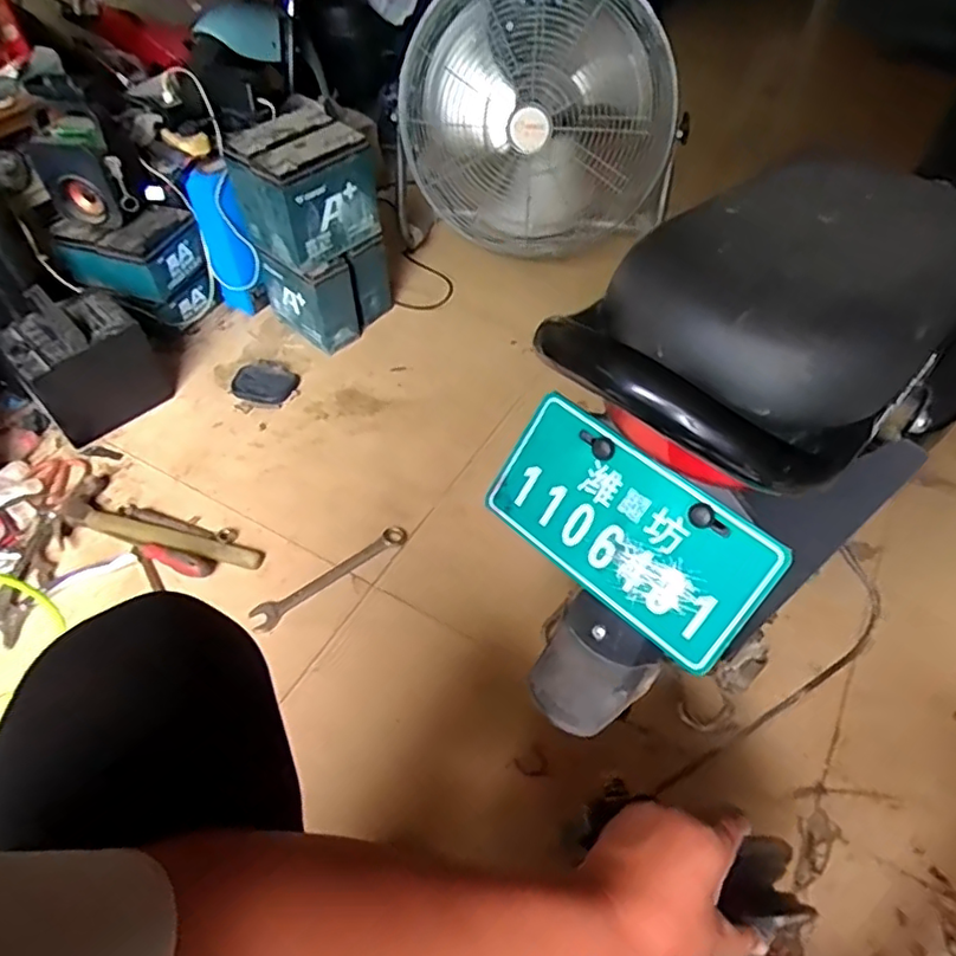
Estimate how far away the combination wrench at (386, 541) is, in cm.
96.4
